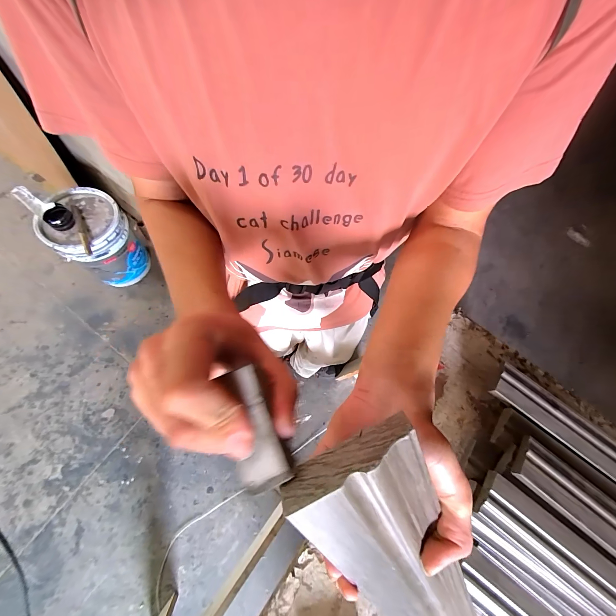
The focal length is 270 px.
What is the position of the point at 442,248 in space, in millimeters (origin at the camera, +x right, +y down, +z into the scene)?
(138, -61, 276)

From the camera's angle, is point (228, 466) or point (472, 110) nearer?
point (472, 110)

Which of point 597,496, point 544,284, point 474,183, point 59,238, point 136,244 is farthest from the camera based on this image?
point 544,284

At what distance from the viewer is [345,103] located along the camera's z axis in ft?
0.582

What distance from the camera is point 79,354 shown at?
1289 mm

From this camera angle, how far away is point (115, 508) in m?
1.130

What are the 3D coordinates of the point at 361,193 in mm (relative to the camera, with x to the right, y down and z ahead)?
(48, -104, 244)

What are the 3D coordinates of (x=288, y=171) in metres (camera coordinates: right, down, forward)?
(-0.016, -0.112, 0.221)

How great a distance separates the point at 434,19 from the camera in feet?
0.475

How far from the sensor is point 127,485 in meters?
1.163

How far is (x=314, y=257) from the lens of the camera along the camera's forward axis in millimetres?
321

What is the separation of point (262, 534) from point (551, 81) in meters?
0.996

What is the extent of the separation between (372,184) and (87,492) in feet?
5.237

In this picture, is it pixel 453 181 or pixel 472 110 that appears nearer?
pixel 472 110

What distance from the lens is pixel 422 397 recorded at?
0.632 ft

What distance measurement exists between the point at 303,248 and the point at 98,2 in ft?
0.720

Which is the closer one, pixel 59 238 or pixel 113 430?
pixel 59 238

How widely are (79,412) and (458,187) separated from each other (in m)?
1.641

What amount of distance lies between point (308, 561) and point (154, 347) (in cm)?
51.5

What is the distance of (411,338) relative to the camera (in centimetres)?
21.8

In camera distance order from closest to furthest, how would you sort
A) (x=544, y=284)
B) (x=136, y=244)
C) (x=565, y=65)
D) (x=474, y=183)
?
(x=565, y=65)
(x=474, y=183)
(x=136, y=244)
(x=544, y=284)

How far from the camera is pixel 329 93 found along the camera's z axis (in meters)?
0.174

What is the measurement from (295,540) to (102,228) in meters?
1.633
